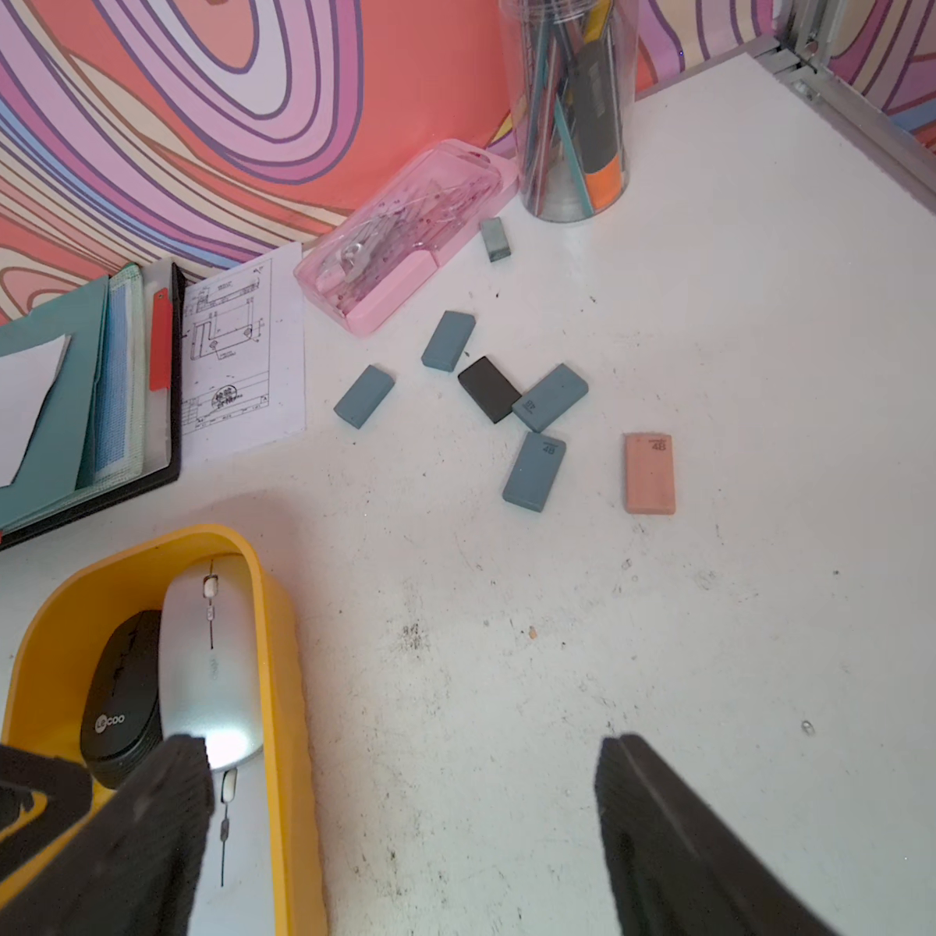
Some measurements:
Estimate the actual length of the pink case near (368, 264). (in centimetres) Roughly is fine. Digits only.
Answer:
20
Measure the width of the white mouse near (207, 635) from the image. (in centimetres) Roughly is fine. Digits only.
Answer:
6
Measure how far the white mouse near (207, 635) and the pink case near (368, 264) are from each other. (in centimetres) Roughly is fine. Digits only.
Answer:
31
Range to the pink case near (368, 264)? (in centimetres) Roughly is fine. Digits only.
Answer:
46
